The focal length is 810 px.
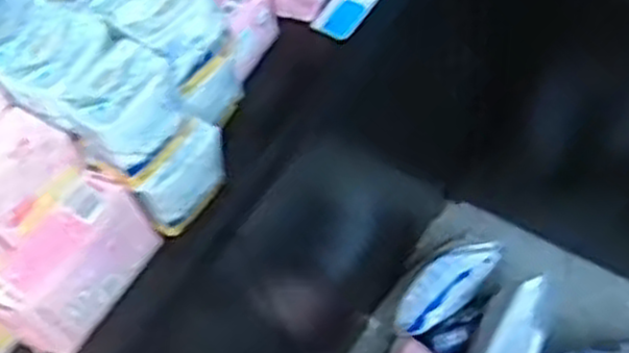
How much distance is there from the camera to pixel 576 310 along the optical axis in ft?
4.445

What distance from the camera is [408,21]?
117.7 centimetres

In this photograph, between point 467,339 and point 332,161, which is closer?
point 467,339

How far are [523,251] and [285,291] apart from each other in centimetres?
43.2

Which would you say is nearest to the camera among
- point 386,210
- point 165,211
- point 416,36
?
point 165,211

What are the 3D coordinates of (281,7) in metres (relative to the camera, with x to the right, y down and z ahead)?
(-0.035, -0.179, 0.854)

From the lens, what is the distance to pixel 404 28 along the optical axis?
1193 mm

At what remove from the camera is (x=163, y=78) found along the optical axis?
0.622 metres

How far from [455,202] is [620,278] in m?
0.313

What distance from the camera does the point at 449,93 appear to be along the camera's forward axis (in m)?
1.287

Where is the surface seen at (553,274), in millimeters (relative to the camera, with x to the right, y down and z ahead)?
(420, 172, 1411)

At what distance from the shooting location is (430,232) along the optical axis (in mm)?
1512

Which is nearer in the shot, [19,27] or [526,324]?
[19,27]

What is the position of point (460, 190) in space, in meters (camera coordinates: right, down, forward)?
(0.262, 0.024, 1.445)

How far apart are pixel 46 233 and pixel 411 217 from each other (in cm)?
96.1

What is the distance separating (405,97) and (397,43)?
12.2cm

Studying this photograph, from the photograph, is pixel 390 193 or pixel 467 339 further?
pixel 390 193

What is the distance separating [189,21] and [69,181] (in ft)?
0.539

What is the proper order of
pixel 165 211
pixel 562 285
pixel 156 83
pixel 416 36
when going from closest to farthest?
1. pixel 156 83
2. pixel 165 211
3. pixel 416 36
4. pixel 562 285

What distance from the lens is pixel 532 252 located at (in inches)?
56.33

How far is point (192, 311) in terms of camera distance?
144.7cm

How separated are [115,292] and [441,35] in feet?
2.232

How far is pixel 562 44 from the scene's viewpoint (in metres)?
1.100
